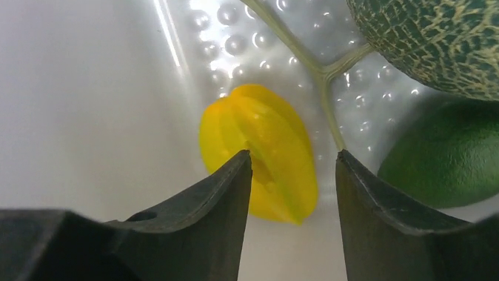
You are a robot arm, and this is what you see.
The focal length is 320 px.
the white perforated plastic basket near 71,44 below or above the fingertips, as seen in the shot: Above.
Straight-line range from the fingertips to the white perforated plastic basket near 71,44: 11.1 centimetres.
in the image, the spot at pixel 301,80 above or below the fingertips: Above.
